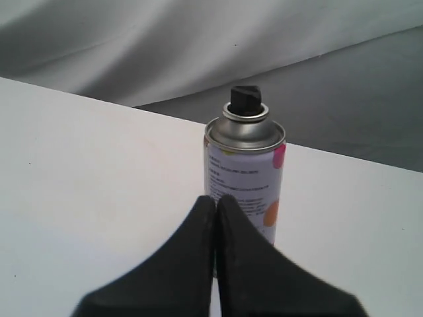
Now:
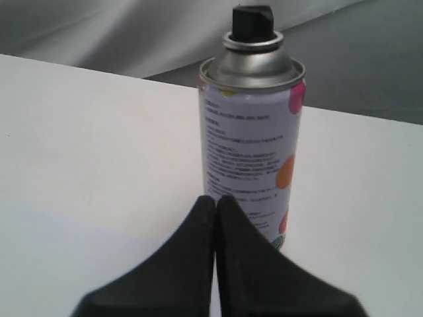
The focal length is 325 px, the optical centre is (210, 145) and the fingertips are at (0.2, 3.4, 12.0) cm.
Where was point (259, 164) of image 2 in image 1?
[250, 207]
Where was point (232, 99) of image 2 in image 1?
[230, 157]
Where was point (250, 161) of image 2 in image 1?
[243, 204]
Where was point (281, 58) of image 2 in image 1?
[267, 126]
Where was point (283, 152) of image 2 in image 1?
[268, 198]
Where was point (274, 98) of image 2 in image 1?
[262, 157]
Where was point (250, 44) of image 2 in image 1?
[243, 117]
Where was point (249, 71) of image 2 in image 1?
[243, 136]
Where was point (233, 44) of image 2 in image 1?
[231, 115]
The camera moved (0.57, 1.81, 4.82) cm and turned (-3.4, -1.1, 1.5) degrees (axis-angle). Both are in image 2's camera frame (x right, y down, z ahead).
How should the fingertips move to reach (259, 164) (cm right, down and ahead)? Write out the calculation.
Same point in image 1: (250, 207)
Lens distortion: small
With the camera's turn undone = (250, 207) rotated by (3.4, 1.1, -1.5) degrees = (257, 186)
Parallax in y = 186 - 164 = 22 px
Pixels from centre = 186 - 145 = 41 px
Depth = (focal length * move down - pixels from centre * move ahead) / parallax = (325 * 1.81 - 41 * 4.82) / 22 = (588.25 - 197.62) / 22 = 390.63 / 22 = 17.8 cm
Right of the camera = (x - centre x) * depth / focal length = (259 - 210) * 17.8 / 325 = 2.7 cm
Down from the camera = (y - centre y) * depth / focal length = (164 - 145) * 17.8 / 325 = 1.0 cm
Offset = (right, down, depth) - fingertips = (2.7, 1.0, 17.8) - (0.2, 3.4, 12.0) = (2.5, -2.4, 5.8) cm
Is that point where the fingertips would close? no
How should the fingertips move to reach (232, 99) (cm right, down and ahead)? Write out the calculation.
Same point in image 1: (230, 157)
Lens distortion: small
With the camera's turn undone = (230, 157) rotated by (3.4, 1.1, -1.5) degrees = (236, 137)
Parallax in y = 137 - 99 = 38 px
Pixels from centre = 137 - 145 = -8 px
Depth = (focal length * move down - pixels from centre * move ahead) / parallax = (325 * 1.81 - (-8) * 4.82) / 38 = (588.25 - (-38.56)) / 38 = 626.81 / 38 = 16.5 cm
Right of the camera = (x - centre x) * depth / focal length = (232 - 210) * 16.5 / 325 = 1.1 cm
Down from the camera = (y - centre y) * depth / focal length = (99 - 145) * 16.5 / 325 = -2.3 cm
Offset = (right, down, depth) - fingertips = (1.1, -2.3, 16.5) - (0.2, 3.4, 12.0) = (0.9, -5.7, 4.5) cm
Is that point where the fingertips would close? no
